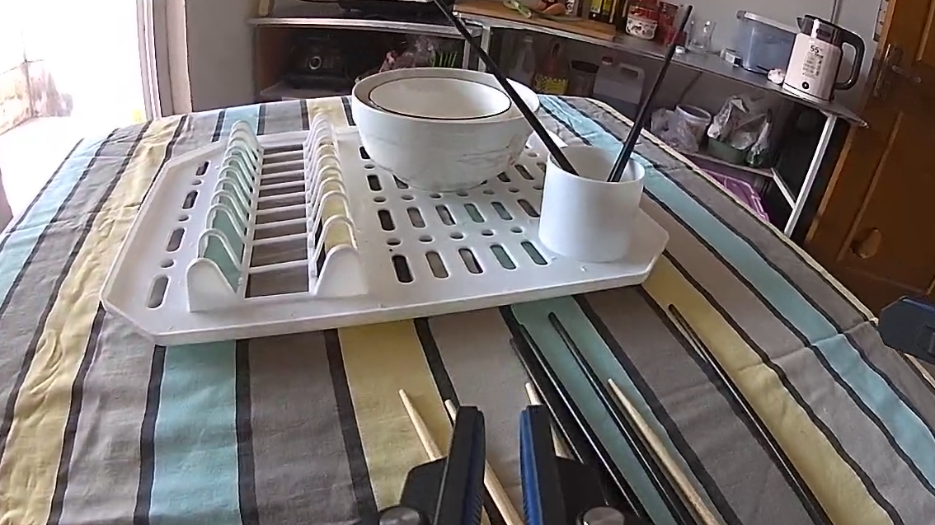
[request] dist the white cup seen at x=588, y=217 to the white drying rack seen at x=272, y=232?
[reply] I get 22.3 centimeters.
[request] Could you tell me the width of the white cup seen at x=588, y=217?
[reply] 6.6 centimeters
[request] So how far away from us is the bowl seen at x=432, y=128 in this picture?
[reply] Roughly 34.3 centimeters.
